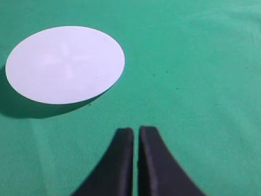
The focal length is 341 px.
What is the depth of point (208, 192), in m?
0.236
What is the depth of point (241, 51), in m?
0.342
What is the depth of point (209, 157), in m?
0.256
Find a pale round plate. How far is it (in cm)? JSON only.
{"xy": [65, 65], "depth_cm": 35.1}
